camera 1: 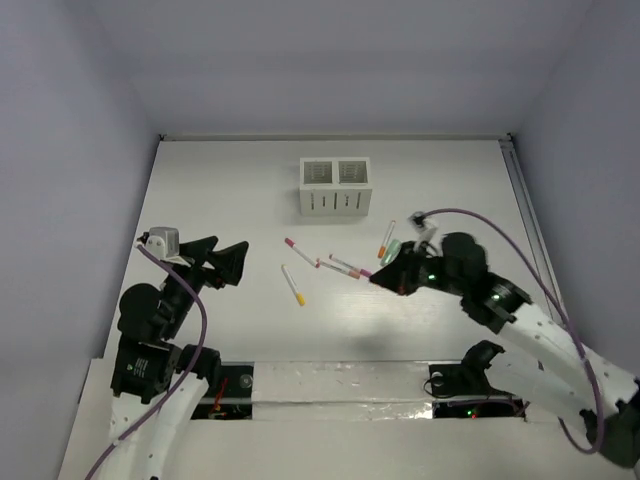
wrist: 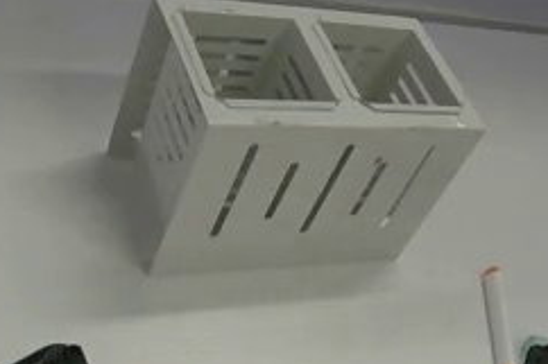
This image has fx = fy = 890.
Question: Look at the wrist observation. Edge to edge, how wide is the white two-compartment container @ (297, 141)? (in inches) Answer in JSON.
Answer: {"value_in": 6.5}

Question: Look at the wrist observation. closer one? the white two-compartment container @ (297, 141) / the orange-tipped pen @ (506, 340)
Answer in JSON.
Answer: {"value": "white two-compartment container"}

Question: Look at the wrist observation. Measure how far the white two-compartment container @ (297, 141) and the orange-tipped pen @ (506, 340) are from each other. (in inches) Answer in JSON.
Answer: {"value_in": 8.8}

